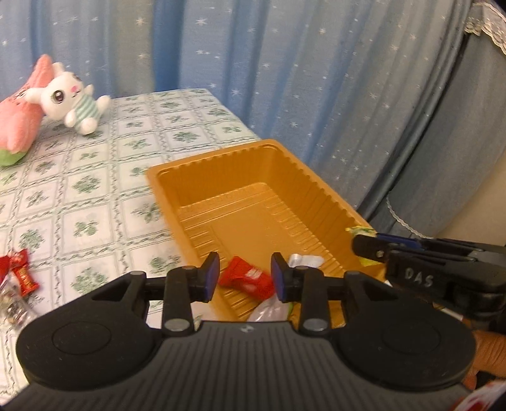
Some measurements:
<question>Trimming a strip off just one side edge, which side, right or left, would you crop to cut out the red snack packet at (241, 276) but keep the white rabbit plush at (65, 99)?</question>
<answer>Right</answer>
<question>After rotating the image a quarter turn to the right, would the red snack packet at (241, 276) sit above or below the white rabbit plush at (65, 99)?</question>
<answer>Below</answer>
